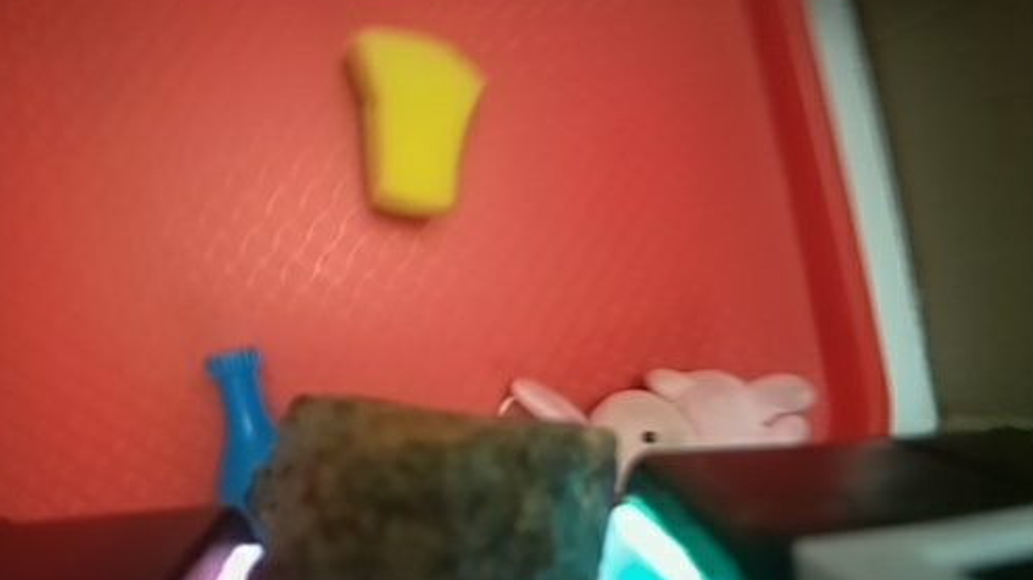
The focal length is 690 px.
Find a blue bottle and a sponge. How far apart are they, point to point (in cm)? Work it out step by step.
Blue bottle: pixel (251, 432), depth ≈ 21.8 cm
Sponge: pixel (418, 84), depth ≈ 23.3 cm
Gap across the image ≈ 12.7 cm
Depth gap = 23.3 − 21.8 = 1.5 cm
Distance = √(gap across the image² + depth gap²) = √(12.7² + 1.5²) = 12.8 cm
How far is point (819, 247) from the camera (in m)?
0.257
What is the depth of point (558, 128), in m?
0.258
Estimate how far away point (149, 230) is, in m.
0.229
